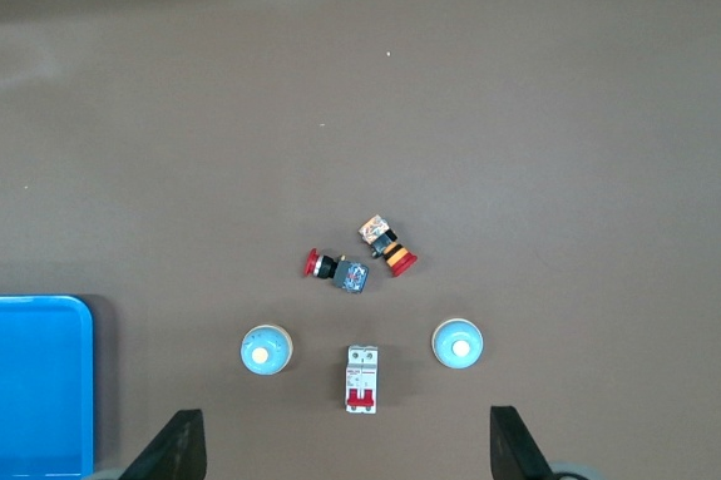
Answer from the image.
What is the forward (approach-axis) distance from the jaw tips to the white breaker @ (364, 357), in cm?
Answer:
41 cm
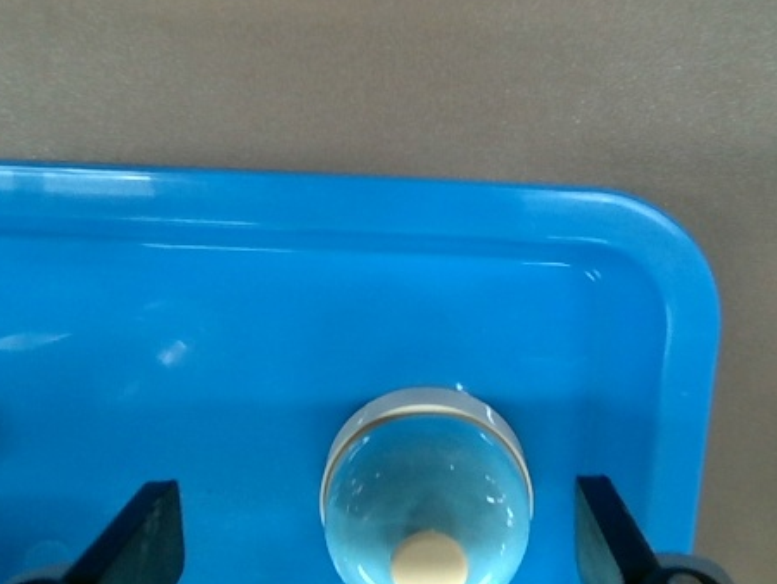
What is the forward (approach-axis) distance from the jaw tips to the tray @ (109, 330), in cm?
Answer:
4 cm
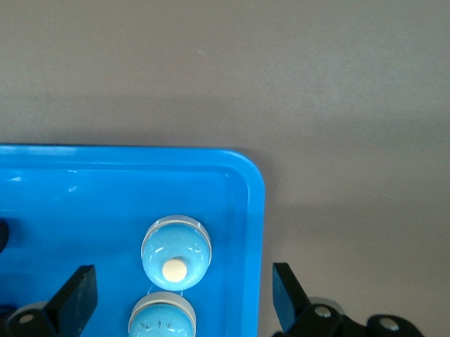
What is the forward (approach-axis) distance from the jaw tips to the tray @ (79, 205), in cm?
Answer:
11 cm
